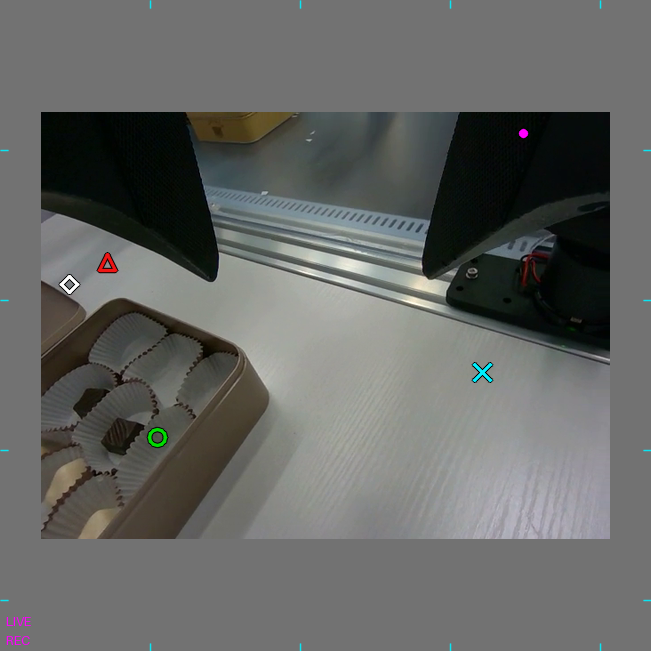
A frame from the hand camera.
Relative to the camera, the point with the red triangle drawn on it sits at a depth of 50.5 cm.
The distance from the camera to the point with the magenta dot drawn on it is 7.6 cm.
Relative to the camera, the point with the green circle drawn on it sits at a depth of 26.4 cm.
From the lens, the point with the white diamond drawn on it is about 48.7 cm away.
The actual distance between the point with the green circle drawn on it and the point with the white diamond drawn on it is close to 35.2 cm.
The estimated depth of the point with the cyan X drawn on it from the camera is 26.7 cm.
